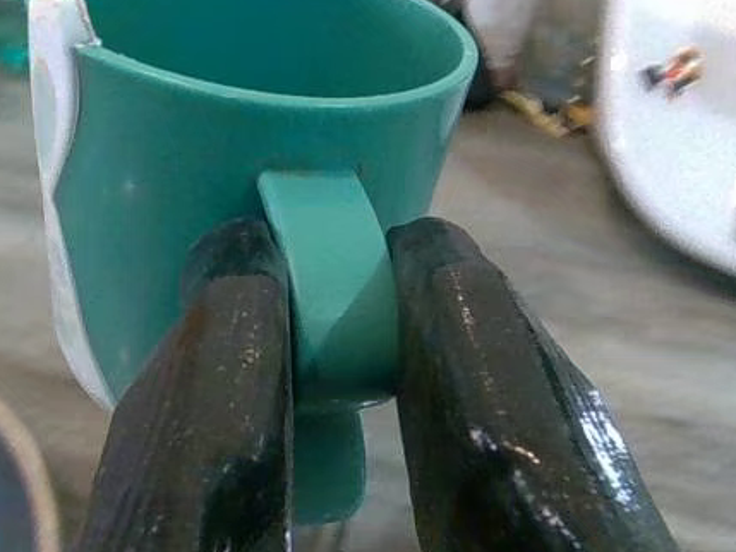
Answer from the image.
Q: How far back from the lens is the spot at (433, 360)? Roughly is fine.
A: Roughly 7 cm.
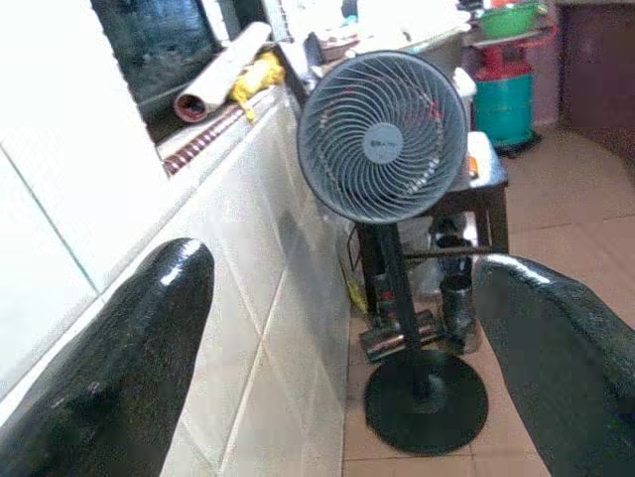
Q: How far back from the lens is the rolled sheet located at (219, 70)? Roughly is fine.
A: Roughly 61 cm.
